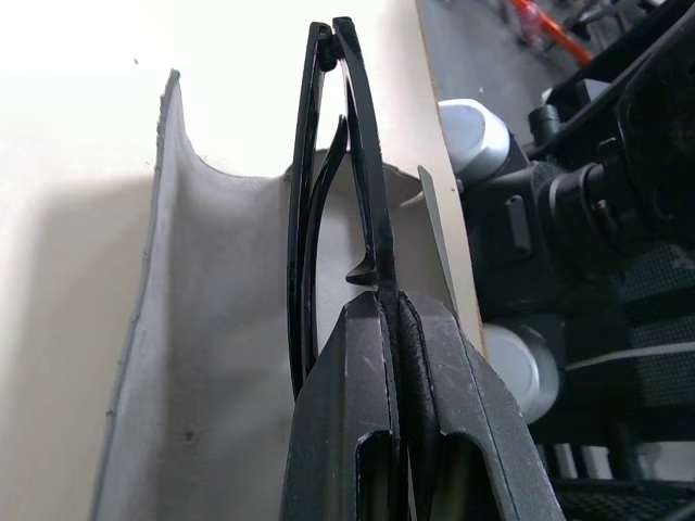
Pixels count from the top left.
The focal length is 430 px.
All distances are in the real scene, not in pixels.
The segment joining pixel (153, 201) and pixel (180, 383) has a length of 6 cm.
Pixel (257, 407) appears at a camera distance of 13 cm.
Comparing pixel (153, 201) with pixel (17, 452), the object at greater depth is pixel (153, 201).
Seen from the camera, pixel (451, 190) lies further off than pixel (47, 121) by about 8 cm.
The camera is separated from pixel (180, 383) by 12 cm.
Along the camera's viewing axis, pixel (27, 155) is 12 cm out.
The distance from pixel (17, 452) to pixel (451, 190) is 19 cm.
